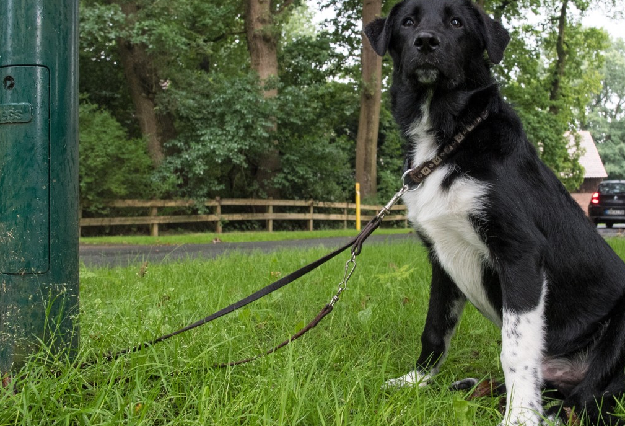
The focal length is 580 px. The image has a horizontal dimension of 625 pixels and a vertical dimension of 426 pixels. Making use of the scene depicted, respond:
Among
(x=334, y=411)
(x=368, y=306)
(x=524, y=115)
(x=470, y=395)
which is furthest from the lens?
(x=524, y=115)

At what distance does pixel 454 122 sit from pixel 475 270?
0.69 m

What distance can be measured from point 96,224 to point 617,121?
68.9 metres

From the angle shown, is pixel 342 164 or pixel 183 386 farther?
pixel 342 164

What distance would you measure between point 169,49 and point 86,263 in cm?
1099

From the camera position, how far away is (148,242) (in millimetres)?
12987

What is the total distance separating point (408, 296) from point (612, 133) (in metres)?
72.8

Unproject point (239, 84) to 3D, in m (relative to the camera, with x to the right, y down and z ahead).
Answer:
(-2.24, -3.97, 18.10)

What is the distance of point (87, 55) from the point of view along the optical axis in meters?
18.7

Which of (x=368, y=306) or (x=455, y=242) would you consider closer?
(x=455, y=242)

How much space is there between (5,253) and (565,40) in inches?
1286

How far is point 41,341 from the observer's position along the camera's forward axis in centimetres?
231

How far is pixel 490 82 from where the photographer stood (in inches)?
112

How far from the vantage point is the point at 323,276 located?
17.9 ft

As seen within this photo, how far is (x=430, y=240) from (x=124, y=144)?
14737 mm

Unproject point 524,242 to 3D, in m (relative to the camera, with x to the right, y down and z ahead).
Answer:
(0.87, 0.12, 2.31)

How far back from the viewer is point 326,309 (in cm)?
262

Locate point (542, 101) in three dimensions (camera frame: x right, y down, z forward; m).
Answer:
(11.28, -5.46, 27.90)

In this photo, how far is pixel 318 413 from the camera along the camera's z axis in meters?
1.95

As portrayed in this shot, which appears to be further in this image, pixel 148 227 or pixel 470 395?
pixel 148 227

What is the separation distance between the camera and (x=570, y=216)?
2531 millimetres

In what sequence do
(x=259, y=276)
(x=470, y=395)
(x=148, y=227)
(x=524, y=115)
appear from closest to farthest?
1. (x=470, y=395)
2. (x=259, y=276)
3. (x=148, y=227)
4. (x=524, y=115)

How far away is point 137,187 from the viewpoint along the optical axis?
16972mm
